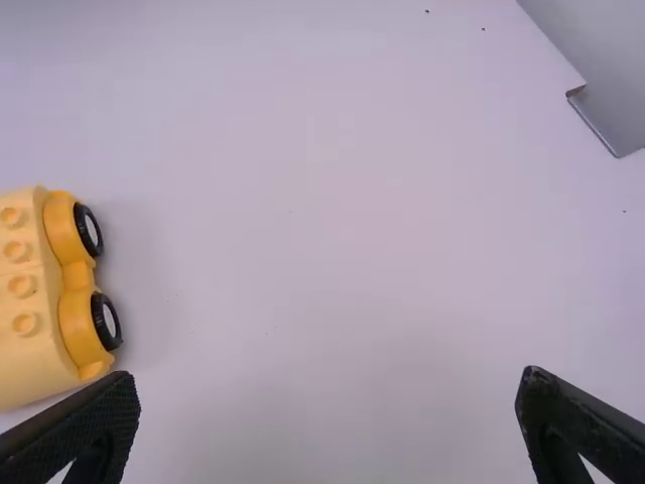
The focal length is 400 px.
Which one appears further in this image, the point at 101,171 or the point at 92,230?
the point at 101,171

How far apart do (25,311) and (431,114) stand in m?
0.258

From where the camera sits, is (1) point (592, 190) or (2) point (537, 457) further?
(1) point (592, 190)

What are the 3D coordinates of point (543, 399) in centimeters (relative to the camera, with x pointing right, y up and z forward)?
(4.7, -3.3, 8.3)

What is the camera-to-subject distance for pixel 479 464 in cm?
19.5

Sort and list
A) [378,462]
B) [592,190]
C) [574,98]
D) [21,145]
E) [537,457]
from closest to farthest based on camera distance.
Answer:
[537,457], [378,462], [21,145], [592,190], [574,98]

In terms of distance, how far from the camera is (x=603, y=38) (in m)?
0.316

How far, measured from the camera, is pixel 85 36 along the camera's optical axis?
0.258m

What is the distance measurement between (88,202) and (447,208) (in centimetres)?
21.1

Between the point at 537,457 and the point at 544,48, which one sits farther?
the point at 544,48

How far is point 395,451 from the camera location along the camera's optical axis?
19.2 cm

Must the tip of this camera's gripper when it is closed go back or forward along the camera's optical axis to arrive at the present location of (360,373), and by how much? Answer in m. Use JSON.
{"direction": "forward", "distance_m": 0.109}

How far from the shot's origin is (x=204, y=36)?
0.896 ft

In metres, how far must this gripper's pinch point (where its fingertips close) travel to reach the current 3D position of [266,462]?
0.112

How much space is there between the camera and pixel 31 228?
0.550 ft

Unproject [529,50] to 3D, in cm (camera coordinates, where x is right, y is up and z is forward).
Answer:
(16.9, 16.1, 32.1)

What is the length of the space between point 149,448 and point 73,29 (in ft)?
0.862

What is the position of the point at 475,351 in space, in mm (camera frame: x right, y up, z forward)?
(83, -58, 217)

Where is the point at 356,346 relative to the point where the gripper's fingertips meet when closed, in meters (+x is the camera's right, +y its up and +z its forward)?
(0.016, -0.018, 0.113)

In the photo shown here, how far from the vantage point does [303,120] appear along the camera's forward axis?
25.9cm

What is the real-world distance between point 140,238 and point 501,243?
8.37 inches

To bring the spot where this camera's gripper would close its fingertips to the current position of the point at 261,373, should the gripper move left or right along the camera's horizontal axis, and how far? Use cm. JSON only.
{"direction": "left", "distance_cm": 3.2}

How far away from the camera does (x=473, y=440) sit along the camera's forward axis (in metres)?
0.199

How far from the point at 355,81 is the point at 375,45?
4.1cm

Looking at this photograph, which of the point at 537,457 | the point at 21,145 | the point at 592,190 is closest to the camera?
the point at 537,457

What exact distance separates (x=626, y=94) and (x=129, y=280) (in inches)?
15.18

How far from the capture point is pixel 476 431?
0.659 ft
